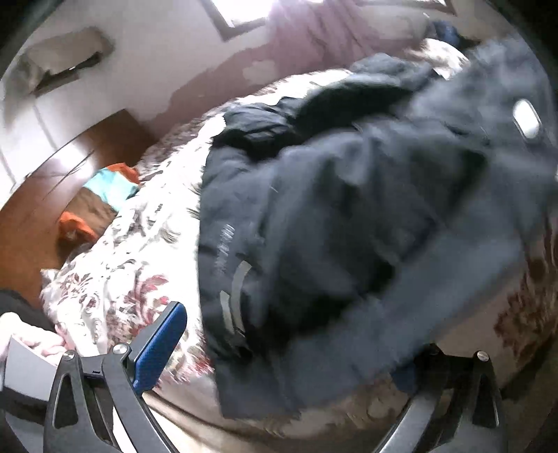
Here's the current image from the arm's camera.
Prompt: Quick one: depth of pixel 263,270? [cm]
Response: Somewhere near 14.9 cm.

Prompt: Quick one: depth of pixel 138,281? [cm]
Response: Somewhere near 21.0 cm.

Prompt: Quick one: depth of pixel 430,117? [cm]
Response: Somewhere near 15.1 cm.

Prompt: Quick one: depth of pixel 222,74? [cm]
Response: Somewhere near 103.0 cm.

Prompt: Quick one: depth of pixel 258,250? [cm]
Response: Somewhere near 16.2 cm.

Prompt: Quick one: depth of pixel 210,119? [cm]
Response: Somewhere near 97.1 cm.

